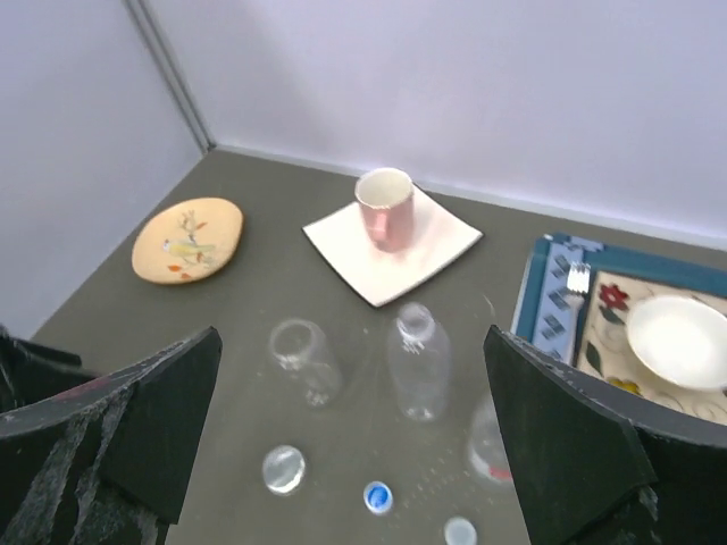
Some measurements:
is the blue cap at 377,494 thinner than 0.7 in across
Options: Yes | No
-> No
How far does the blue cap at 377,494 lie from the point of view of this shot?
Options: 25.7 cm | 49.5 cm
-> 49.5 cm
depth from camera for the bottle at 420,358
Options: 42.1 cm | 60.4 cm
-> 42.1 cm
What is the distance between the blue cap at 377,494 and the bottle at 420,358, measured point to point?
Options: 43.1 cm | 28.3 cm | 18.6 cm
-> 18.6 cm
